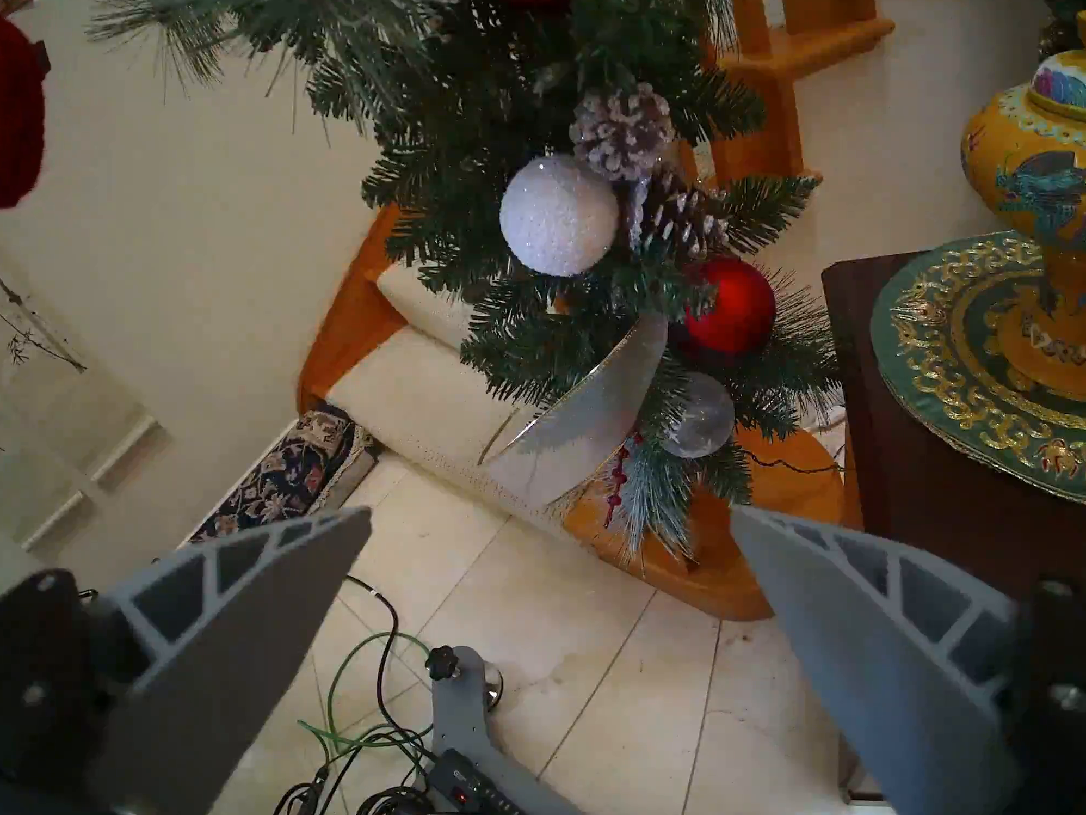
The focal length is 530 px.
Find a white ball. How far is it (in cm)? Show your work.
Pixel: (557, 205)
Endpoints: (510, 182), (606, 253)
Size in the image = √((606 - 510)² + (253 - 182)²) = 119 px
Actual size ≈ 6.6 cm
Depth = focal length · actual size / size in the image = 530 · 6.6 / 119 = 29.4 cm
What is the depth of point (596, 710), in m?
0.865
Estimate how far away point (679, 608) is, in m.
0.944
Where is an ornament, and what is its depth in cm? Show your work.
Pixel: (702, 430)
Endpoints: (688, 458), (719, 383)
Size in the image = √((719 - 688)² + (458 - 383)²) = 81 px
Actual size ≈ 7.3 cm
Depth = focal length · actual size / size in the image = 530 · 7.3 / 81 = 47.8 cm
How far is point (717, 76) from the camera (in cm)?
31.4
